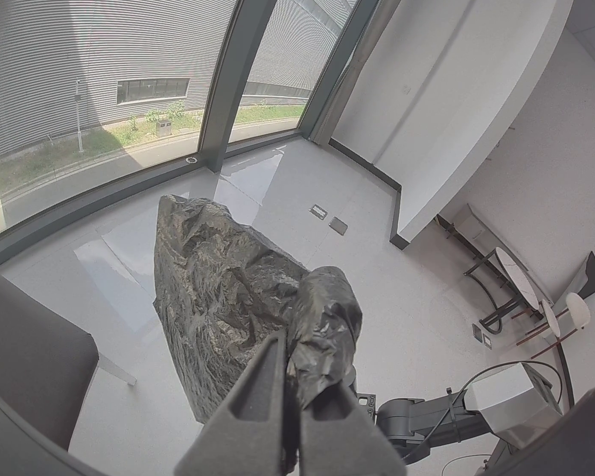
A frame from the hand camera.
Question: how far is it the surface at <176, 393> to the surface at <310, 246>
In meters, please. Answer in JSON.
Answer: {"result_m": 0.945}

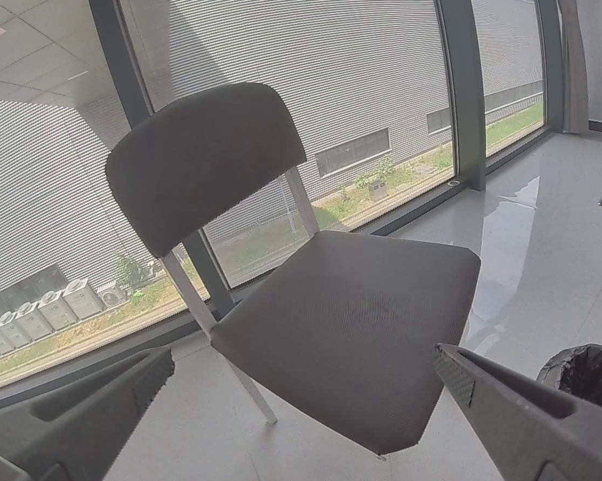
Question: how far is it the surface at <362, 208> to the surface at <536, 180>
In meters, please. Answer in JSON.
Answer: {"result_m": 1.143}

